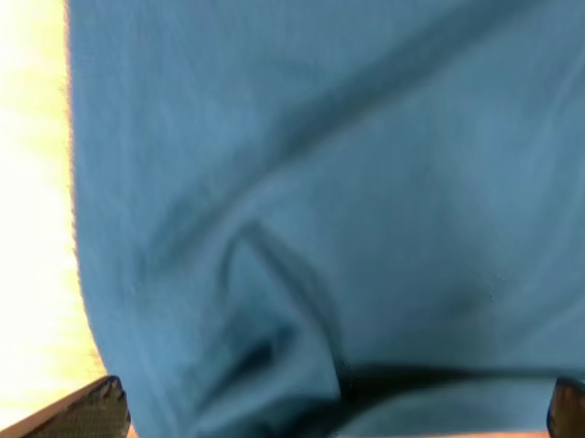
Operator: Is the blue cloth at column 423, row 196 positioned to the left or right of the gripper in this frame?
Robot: Right
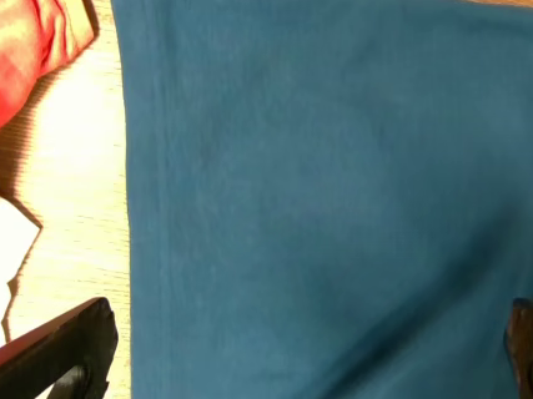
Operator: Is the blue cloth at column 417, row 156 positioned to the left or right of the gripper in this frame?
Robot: Right
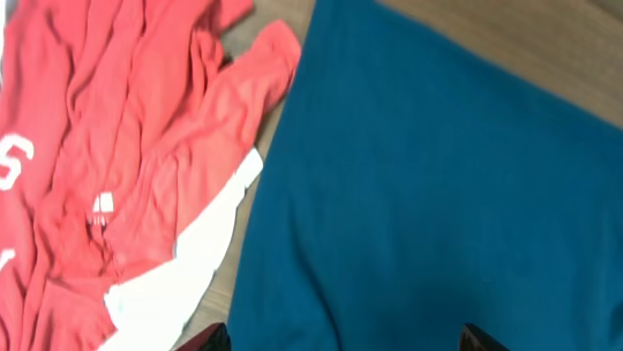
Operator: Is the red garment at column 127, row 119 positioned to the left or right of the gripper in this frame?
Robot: Left
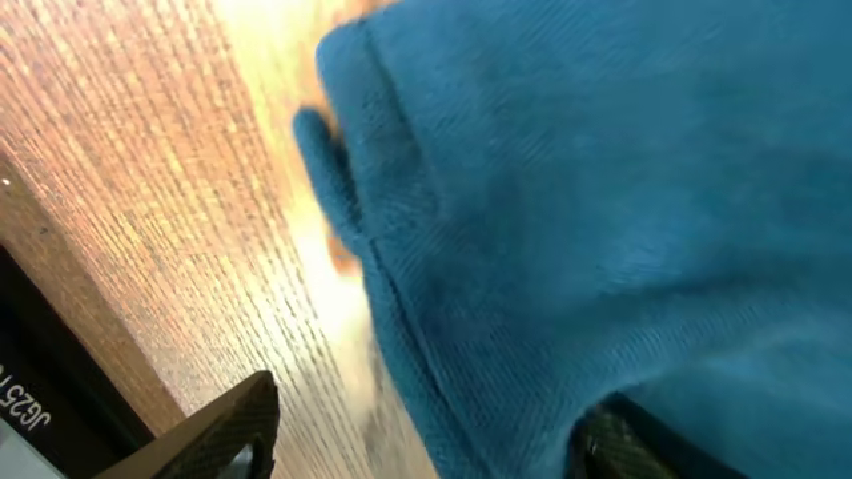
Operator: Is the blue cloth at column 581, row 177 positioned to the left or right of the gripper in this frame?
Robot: Right
